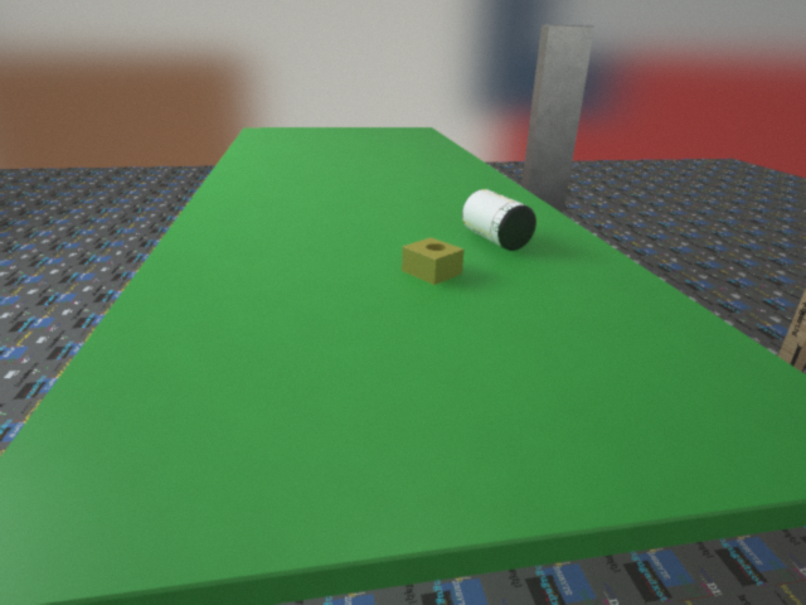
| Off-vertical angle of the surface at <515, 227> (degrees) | 0° |
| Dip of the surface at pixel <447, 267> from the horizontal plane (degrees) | 90° |
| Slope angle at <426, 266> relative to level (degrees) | 90° |
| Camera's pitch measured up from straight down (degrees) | 63° |
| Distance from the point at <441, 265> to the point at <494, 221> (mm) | 156 millimetres |
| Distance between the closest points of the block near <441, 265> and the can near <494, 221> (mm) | 99 millimetres |
